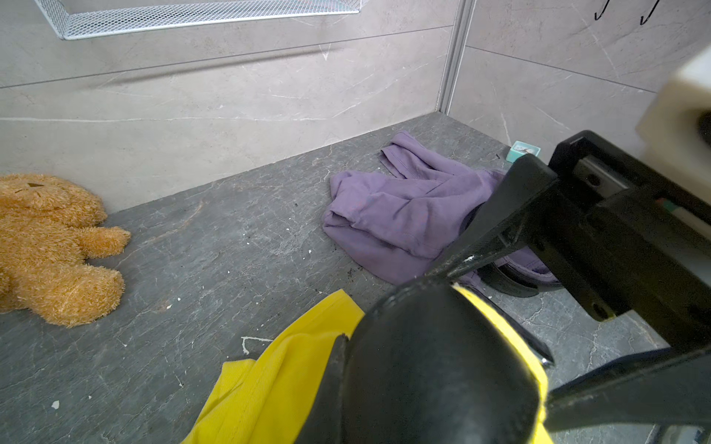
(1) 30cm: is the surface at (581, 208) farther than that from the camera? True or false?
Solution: False
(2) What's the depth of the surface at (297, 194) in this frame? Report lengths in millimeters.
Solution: Estimated at 541mm.
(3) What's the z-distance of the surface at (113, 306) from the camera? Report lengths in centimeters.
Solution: It's roughly 33.4cm from the lens.
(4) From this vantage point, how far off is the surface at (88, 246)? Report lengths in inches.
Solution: 15.9in from the camera.
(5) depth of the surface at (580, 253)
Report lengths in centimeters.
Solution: Its depth is about 13.0cm.
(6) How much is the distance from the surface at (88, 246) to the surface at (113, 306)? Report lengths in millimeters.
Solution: That's roughly 144mm.
